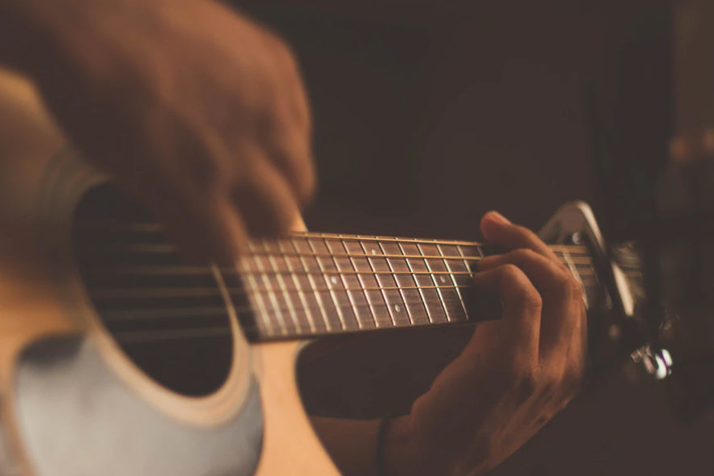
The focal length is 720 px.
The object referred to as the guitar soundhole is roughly 0.10 metres long.
